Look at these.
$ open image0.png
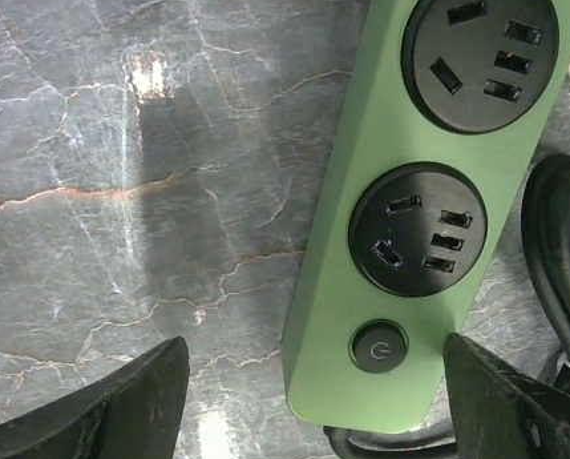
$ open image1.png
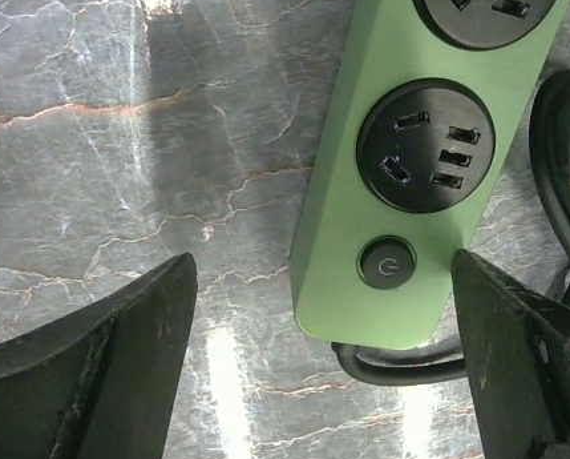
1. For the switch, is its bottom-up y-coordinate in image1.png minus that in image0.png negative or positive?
positive
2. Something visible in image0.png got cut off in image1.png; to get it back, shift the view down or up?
up
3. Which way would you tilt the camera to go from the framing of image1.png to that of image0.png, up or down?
up
